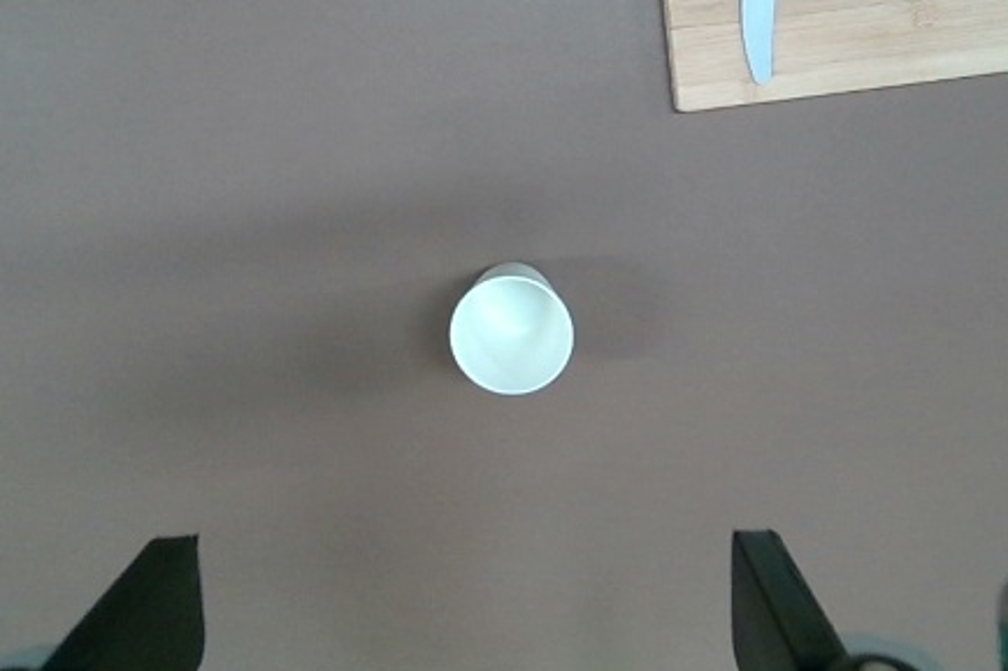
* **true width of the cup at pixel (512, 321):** 7.5 centimetres
